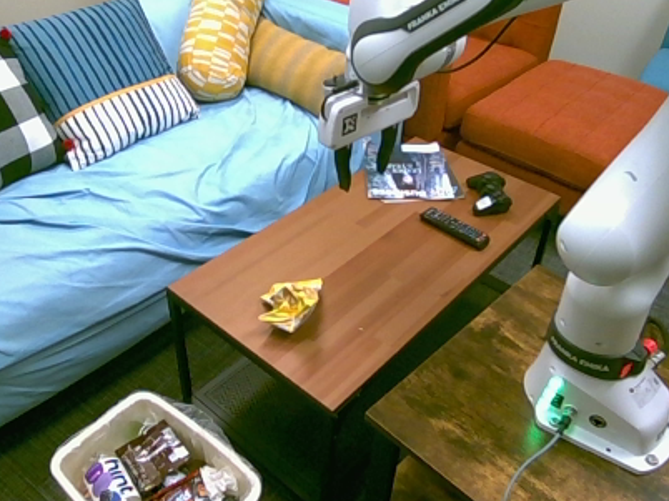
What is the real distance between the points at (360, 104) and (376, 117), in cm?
5.4
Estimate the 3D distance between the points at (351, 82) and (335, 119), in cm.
6.4
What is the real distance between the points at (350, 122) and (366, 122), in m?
0.039
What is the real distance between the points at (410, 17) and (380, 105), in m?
0.257
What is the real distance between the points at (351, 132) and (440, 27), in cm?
27.5
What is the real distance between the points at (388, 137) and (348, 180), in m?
0.102
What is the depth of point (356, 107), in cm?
100.0
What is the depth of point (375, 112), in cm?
103.6
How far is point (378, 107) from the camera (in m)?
1.040
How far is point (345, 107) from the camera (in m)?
0.982
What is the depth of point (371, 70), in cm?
84.4
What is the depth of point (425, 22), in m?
0.782
